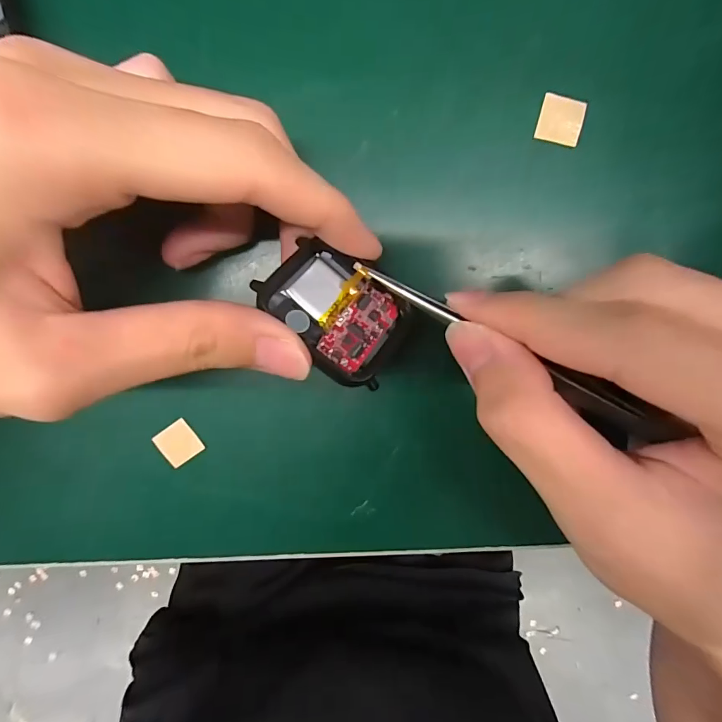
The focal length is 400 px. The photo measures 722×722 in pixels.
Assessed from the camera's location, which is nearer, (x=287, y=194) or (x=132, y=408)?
(x=287, y=194)

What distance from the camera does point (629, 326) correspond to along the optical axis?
0.300 feet

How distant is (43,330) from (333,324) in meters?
0.073

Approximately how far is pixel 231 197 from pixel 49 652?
1398 mm

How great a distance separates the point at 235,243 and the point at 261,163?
0.047 m

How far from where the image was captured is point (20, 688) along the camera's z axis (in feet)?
3.346

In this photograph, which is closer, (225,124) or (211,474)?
(225,124)

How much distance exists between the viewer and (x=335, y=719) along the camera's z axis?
0.814ft

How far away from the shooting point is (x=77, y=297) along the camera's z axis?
0.104 metres

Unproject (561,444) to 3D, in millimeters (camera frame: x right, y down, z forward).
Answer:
(52, 22, 104)

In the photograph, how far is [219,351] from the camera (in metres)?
0.110

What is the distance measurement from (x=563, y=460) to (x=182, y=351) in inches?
4.04

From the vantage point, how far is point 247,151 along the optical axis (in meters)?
0.096

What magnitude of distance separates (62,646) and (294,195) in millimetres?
1371

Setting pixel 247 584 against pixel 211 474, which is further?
pixel 247 584

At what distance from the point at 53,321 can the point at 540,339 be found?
0.396 feet

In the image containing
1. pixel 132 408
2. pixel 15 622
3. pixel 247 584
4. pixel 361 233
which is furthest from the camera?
pixel 15 622

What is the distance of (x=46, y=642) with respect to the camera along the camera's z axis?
100.2 centimetres

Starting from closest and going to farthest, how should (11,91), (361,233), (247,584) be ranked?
(11,91) < (361,233) < (247,584)

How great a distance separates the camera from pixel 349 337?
127mm

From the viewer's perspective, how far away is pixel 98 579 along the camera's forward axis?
3.183 feet

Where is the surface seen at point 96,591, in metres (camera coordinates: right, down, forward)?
(-0.634, 0.551, 0.969)

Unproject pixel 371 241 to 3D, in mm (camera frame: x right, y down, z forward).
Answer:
(3, -38, 130)
